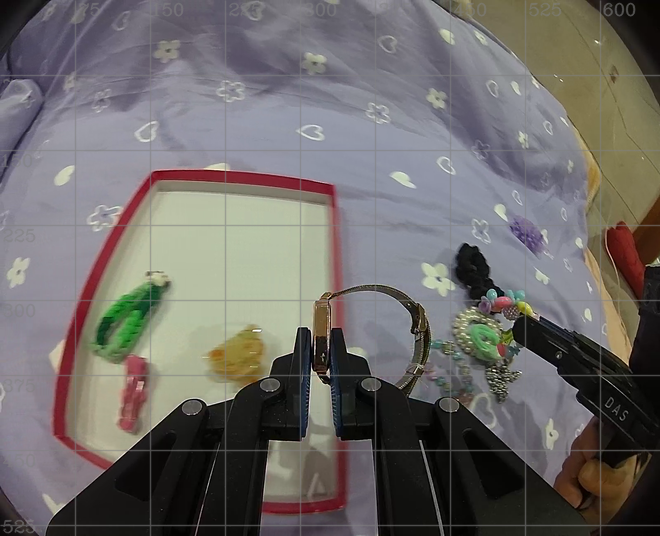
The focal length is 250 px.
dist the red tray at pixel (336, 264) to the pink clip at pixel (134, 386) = 18.6 cm
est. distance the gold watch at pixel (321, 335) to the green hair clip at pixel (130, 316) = 15.6 cm
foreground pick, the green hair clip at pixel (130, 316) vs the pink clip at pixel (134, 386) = The pink clip
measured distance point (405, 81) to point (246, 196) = 37.0 cm
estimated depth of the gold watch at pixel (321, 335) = 11.3 cm
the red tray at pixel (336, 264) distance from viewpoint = 21.0 cm
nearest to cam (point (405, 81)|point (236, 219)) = Point (236, 219)
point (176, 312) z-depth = 18.2 cm
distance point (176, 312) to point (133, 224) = 11.4 cm
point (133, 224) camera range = 20.7 cm
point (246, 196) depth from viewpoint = 26.6 cm
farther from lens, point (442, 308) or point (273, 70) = Point (273, 70)
